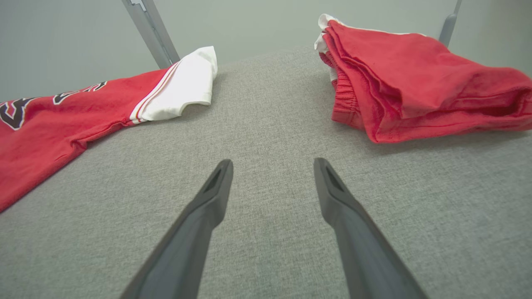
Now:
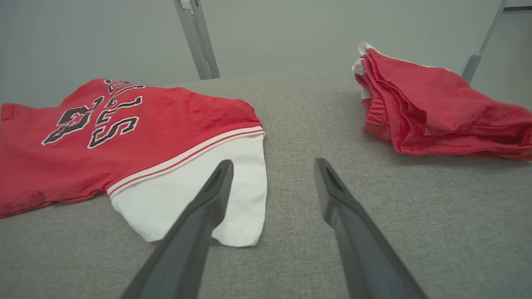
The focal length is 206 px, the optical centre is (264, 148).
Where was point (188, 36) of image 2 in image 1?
[143, 34]
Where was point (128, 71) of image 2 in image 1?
[85, 81]
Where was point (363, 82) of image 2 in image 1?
[328, 61]
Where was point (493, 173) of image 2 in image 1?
[486, 151]
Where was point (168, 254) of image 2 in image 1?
on the gripper
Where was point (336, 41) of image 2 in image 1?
[305, 19]
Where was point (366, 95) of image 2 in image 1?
[334, 76]
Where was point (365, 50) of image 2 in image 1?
[327, 23]
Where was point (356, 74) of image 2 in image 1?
[321, 53]
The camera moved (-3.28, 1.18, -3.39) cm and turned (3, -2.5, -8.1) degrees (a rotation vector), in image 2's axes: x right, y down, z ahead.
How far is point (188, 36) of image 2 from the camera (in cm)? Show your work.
Match in image 1: (143, 34)
Lens distortion: small
With the camera's turn undone = (143, 34) rotated by (-3, 2.5, 8.1) degrees = (173, 36)
Parallax in x = 173 - 188 = -15 px
Pixels from centre = 173 - 264 = -91 px
Depth = (focal length * move right - pixels from centre * move ahead) / parallax = (206 * (-3.28) - (-91) * (-3.39)) / (-15) = (-675.68 - 308.49) / (-15) = -984.17 / (-15) = 65.6 cm
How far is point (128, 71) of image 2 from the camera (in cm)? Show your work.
Match in image 1: (85, 81)
Lens distortion: too large to triangulate
Estimated depth ~ 71.4 cm
